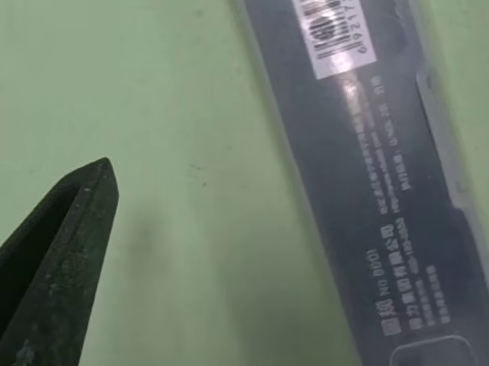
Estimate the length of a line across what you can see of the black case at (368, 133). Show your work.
True span ~ 2.9 cm
Edge pixels: (292, 155), (429, 117)
Apparent span = sqrt((429 - 292)**2 + (155 - 117)**2) = 142 px
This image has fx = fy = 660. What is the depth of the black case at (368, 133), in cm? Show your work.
Depth = focal length * true span / apparent span = 660 * 2.9 / 142 = 13.5 cm
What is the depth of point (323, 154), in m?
0.136
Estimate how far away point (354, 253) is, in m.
0.139
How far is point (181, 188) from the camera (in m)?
0.160
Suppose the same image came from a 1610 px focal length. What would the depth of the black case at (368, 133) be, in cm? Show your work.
Depth = focal length * true span / apparent span = 1610 * 2.9 / 142 = 32.9 cm
